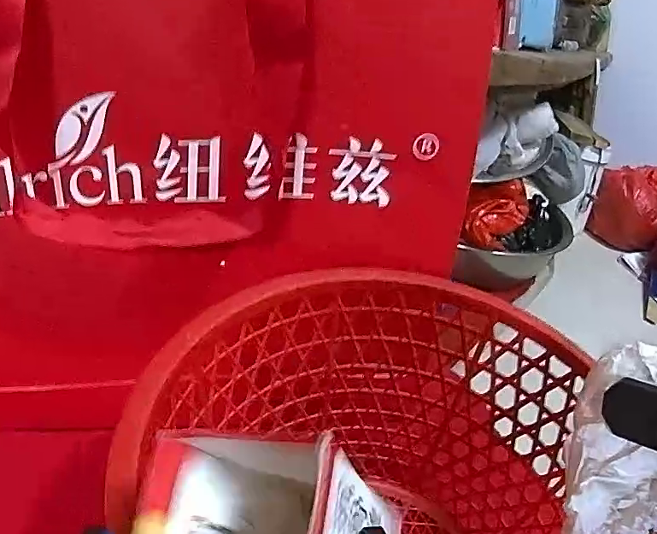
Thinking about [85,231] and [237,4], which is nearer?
[237,4]

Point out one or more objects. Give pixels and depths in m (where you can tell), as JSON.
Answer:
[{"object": "red mesh basket", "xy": [531, 366]}, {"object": "red Nilrich paper bag", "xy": [164, 143], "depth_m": 0.250}, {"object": "crumpled white paper wad", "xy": [617, 477], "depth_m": 0.142}]

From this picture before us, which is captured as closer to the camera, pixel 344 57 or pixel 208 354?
pixel 208 354

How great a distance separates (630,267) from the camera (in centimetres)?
163.1

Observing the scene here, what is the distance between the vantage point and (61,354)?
0.29 meters

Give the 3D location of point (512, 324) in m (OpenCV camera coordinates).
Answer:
(0.097, 0.025, 0.264)

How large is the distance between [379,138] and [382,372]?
0.13 meters

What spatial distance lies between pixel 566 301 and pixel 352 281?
4.283 ft

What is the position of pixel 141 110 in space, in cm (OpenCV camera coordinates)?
(-8.6, -8.1, 23.9)

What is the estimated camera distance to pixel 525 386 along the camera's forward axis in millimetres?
274

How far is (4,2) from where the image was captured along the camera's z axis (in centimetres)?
18.0

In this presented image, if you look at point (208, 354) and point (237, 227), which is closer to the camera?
point (208, 354)

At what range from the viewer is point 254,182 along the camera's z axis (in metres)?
0.27

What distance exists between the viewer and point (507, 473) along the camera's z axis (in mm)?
272

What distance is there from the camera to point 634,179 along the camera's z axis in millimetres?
1639

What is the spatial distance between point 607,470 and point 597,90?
2.09m

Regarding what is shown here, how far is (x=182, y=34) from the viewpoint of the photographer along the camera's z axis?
0.731 ft

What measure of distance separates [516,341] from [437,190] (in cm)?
9.1
